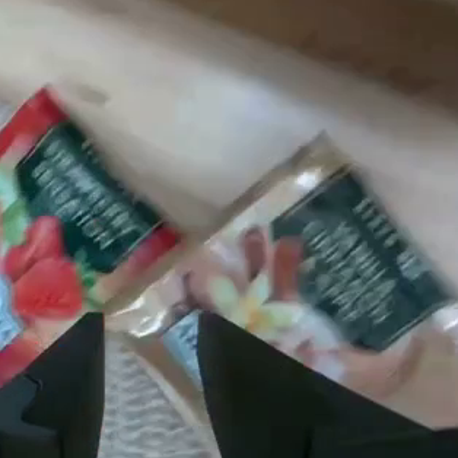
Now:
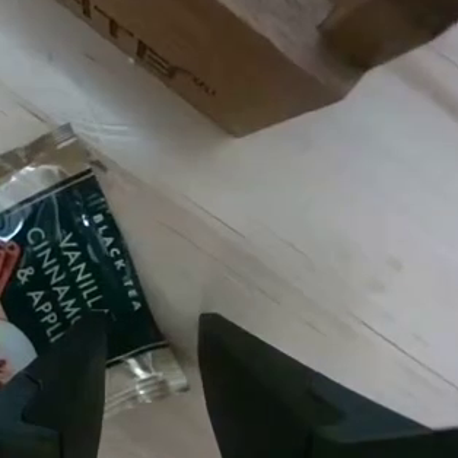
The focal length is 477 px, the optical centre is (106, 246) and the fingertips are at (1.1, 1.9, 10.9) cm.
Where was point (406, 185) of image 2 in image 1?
out of view
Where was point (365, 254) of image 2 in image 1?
out of view
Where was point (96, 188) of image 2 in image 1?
[356, 178]
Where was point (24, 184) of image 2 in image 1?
[294, 188]
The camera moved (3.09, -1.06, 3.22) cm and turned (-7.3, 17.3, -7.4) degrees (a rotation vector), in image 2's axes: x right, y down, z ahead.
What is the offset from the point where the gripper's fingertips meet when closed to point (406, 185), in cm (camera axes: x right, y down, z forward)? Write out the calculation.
Match in image 1: out of view, so can't triangulate
Depth ≈ 10.6 cm
Right of the camera = (x − centre x) × depth ÷ focal length = (406 − 106) × 10.6 ÷ 477 = 6.7 cm
Down from the camera = (y − centre y) × depth ÷ focal length = (185 − 246) × 10.6 ÷ 477 = -1.4 cm
From the fingertips = (right, down, depth) − fingertips = (6.7, -1.4, 10.6) − (1.1, 1.9, 10.9) = (5.6, -3.3, -0.3) cm
Between the fingers? no
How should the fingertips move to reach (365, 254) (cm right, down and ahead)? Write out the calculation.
Match in image 1: out of view, so can't triangulate
Depth ≈ 10.8 cm
Right of the camera = (x − centre x) × depth ÷ focal length = (365 − 106) × 10.8 ÷ 477 = 5.9 cm
Down from the camera = (y − centre y) × depth ÷ focal length = (254 − 246) × 10.8 ÷ 477 = 0.2 cm
From the fingertips = (right, down, depth) − fingertips = (5.9, 0.2, 10.8) − (1.1, 1.9, 10.9) = (4.8, -1.7, -0.1) cm
Between the fingers? maybe
